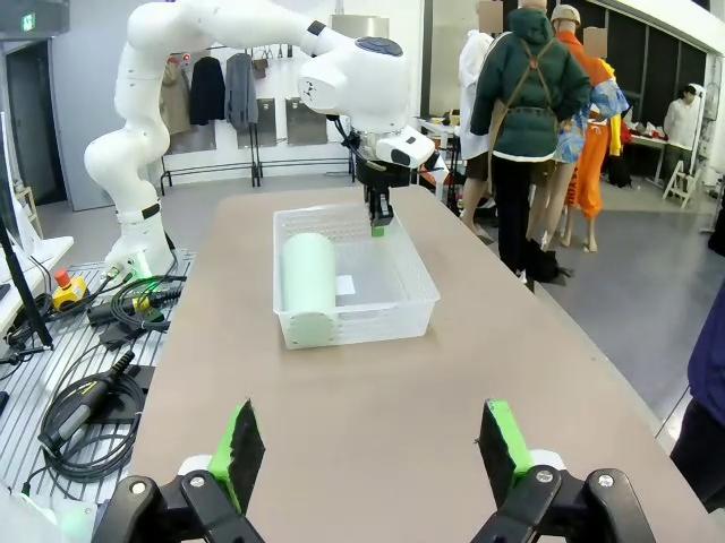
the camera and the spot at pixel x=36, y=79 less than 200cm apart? nope
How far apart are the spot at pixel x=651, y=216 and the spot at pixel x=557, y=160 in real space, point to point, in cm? That's roughly 238.7cm.
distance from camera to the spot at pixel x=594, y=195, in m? I'd estimate 2.521m.
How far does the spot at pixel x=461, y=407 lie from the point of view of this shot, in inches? 17.9in.
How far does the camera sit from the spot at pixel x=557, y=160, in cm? Looks like 203.1cm.
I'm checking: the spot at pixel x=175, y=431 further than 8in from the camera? yep
